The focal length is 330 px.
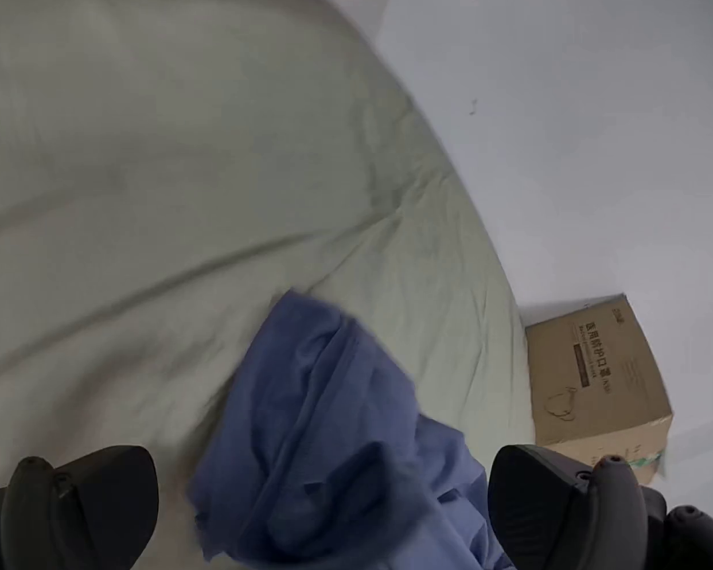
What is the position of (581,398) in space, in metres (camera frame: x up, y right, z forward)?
(-0.371, 0.778, 0.909)

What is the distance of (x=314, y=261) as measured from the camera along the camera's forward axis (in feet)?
0.662

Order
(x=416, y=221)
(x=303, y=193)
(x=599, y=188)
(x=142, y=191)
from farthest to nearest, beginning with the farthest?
1. (x=599, y=188)
2. (x=416, y=221)
3. (x=303, y=193)
4. (x=142, y=191)

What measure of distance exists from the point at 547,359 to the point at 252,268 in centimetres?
130.3

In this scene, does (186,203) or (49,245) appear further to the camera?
(186,203)

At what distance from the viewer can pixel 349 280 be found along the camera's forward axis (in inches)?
9.05

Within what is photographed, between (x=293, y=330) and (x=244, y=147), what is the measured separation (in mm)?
118

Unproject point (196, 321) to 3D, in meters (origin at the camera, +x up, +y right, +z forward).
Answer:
(-0.015, -0.064, 0.120)

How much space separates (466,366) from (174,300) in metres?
0.371

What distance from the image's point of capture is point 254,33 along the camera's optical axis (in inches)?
10.16

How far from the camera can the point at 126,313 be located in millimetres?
96

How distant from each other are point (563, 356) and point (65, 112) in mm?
1415

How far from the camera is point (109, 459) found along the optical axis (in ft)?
0.199

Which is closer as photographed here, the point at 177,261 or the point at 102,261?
the point at 102,261

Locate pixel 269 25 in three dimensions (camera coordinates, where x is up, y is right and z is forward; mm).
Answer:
(305, -92, 295)

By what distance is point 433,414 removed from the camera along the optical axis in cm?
27.9

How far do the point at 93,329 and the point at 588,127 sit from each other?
127.5 centimetres

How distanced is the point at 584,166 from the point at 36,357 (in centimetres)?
131.0

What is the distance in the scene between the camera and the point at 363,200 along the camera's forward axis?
29.8 cm

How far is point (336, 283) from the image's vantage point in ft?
0.706

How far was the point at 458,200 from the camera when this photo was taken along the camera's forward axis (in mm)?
776

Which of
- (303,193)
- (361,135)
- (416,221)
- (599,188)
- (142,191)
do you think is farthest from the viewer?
(599,188)

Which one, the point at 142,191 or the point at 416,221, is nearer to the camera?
the point at 142,191
